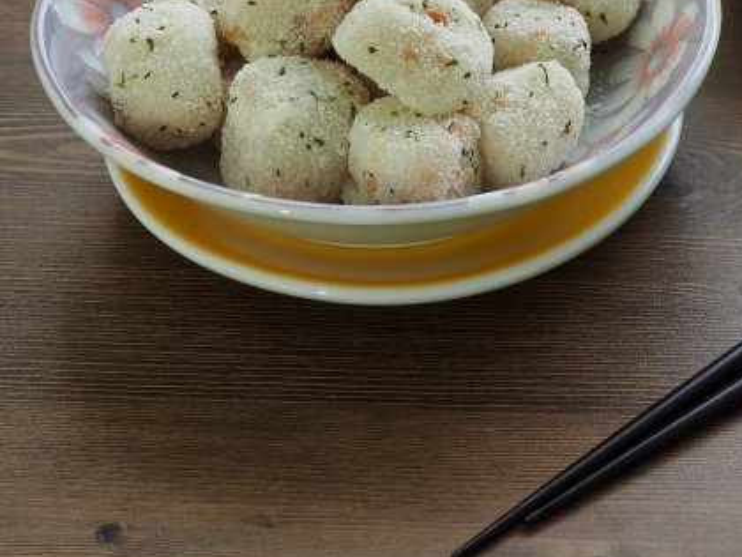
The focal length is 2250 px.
- the pile of rice cakes near (x=368, y=39) distance to camera: 21.4 inches.
